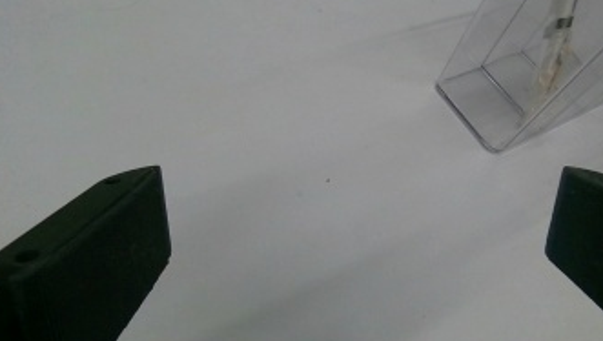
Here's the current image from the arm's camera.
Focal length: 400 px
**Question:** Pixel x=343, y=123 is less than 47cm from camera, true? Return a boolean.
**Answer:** True

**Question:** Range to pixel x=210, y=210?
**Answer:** About 18.4cm.

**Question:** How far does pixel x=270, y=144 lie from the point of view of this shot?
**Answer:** About 20.5cm.

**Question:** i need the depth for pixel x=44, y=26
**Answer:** About 22.9cm.

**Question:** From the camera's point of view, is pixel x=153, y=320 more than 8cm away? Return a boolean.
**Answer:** True

